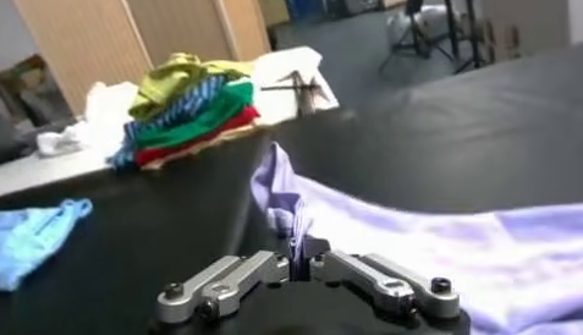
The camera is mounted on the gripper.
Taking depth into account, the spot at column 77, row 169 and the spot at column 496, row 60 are 176.4cm apart.
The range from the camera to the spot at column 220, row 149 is 65.0cm.
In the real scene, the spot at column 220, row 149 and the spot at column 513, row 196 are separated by 43.2cm, point to point.
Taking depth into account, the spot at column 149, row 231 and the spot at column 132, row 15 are 198.6cm apart.
